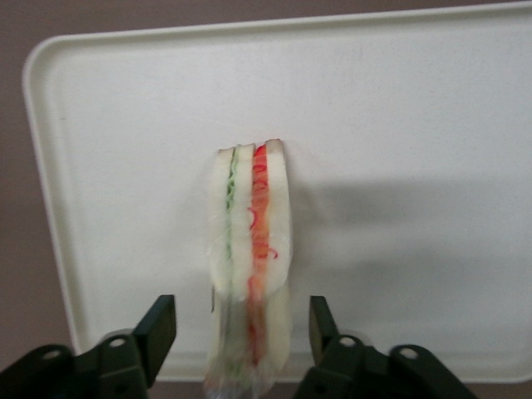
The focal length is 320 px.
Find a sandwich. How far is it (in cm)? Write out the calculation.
Location: (249, 257)
Endpoints: (210, 268), (289, 270)
Apparent span = √((289 − 210)² + (270 − 268)²) = 79 px
Actual span ≈ 4.3 cm
Depth = focal length × actual span / apparent span = 320 × 4.3 / 79 = 17.4 cm
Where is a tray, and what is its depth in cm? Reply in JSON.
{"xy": [433, 107], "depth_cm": 21.9}
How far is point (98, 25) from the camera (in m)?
0.223
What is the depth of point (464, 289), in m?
0.244
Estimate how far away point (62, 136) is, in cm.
23.8
